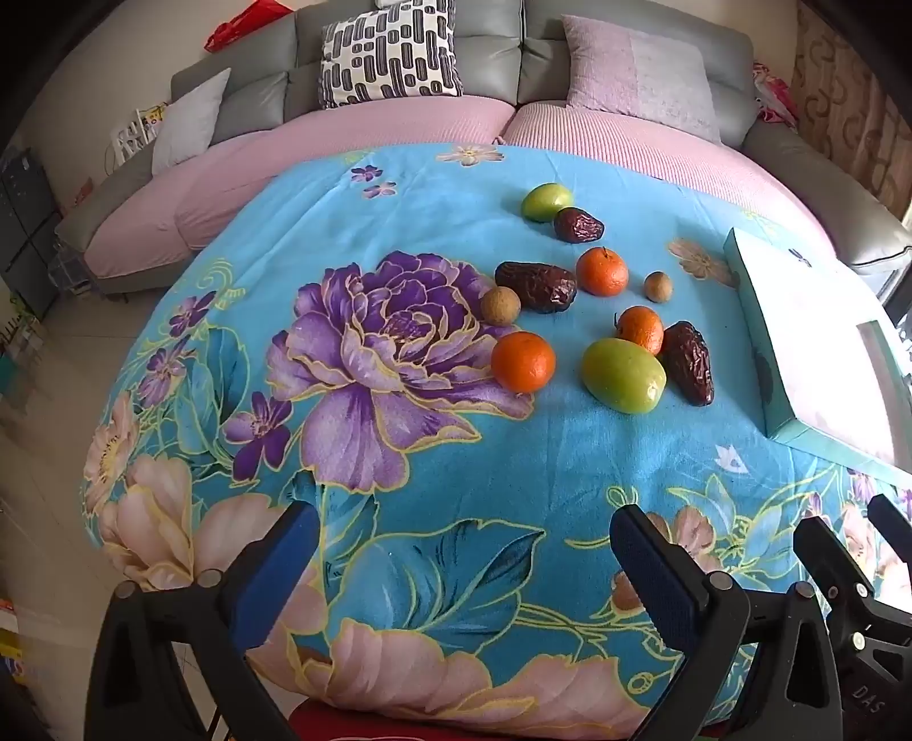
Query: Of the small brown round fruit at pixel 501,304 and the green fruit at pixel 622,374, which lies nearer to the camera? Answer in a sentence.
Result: The nearer to the camera, of the small brown round fruit at pixel 501,304 and the green fruit at pixel 622,374, is the green fruit.
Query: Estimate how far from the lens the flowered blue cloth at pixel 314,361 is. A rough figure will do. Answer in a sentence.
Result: From where the picture was taken, the flowered blue cloth at pixel 314,361 is about 0.21 m away.
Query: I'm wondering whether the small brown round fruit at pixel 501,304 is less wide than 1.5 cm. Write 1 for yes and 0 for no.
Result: 0
